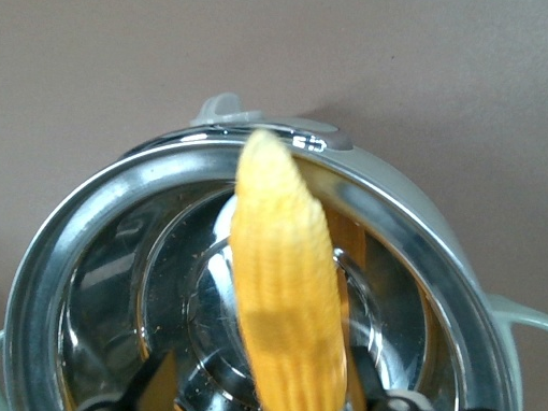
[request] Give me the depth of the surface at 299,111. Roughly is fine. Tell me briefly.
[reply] Approximately 0.29 m.
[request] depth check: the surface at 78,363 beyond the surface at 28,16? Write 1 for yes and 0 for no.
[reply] 0
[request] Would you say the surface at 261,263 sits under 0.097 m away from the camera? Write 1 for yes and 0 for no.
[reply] 0
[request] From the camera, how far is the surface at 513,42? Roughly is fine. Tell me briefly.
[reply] 0.25 m.
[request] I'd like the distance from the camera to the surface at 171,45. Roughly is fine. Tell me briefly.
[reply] Somewhere near 0.31 m.
